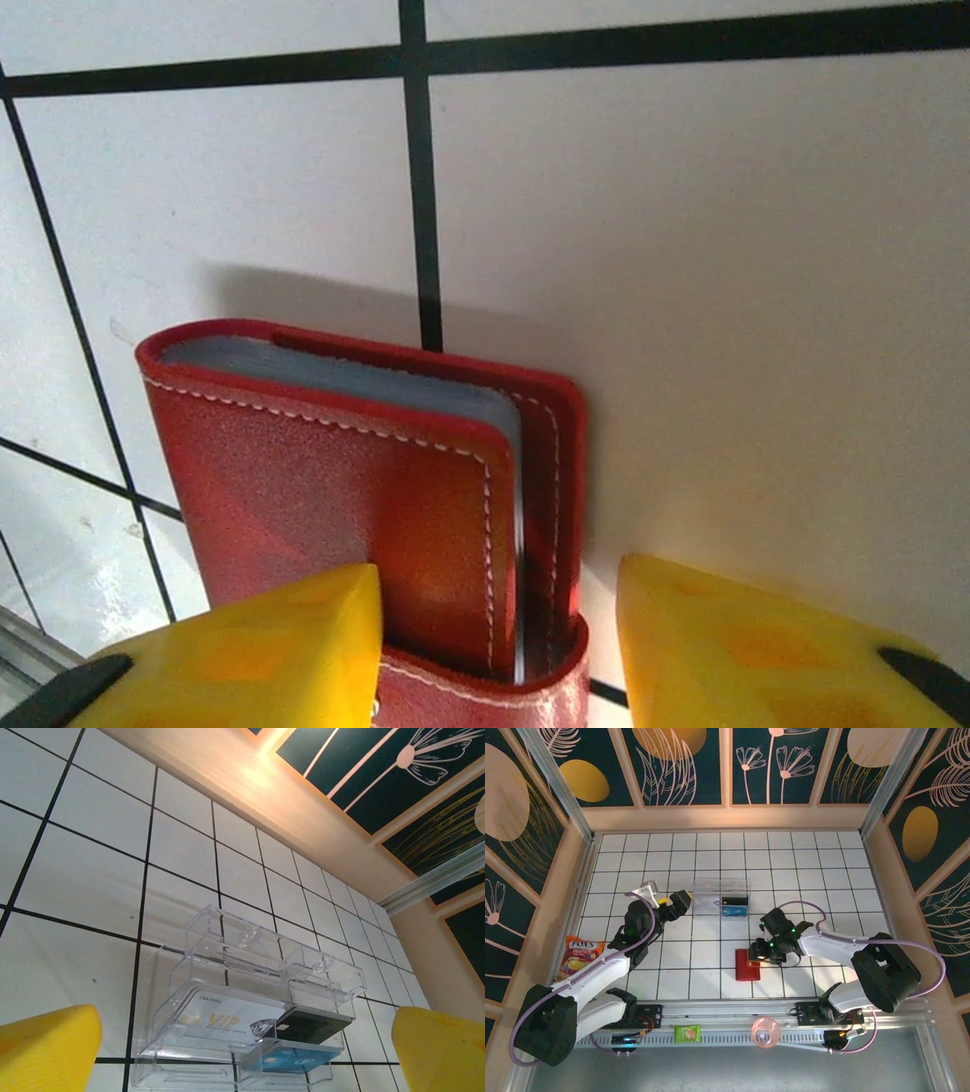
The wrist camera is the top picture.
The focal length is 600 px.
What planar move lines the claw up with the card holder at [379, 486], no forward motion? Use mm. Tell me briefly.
You'd go 17mm to the left and 20mm up.
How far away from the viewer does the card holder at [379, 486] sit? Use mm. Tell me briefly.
84mm, roughly.
